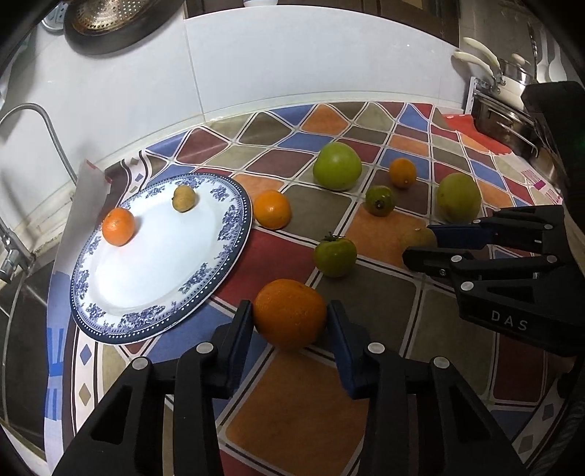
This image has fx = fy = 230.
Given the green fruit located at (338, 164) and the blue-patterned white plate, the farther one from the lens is the green fruit.
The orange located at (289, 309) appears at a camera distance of 10.3cm.
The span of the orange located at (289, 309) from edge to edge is 3.7cm.
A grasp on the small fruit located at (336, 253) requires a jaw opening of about 2.8cm.
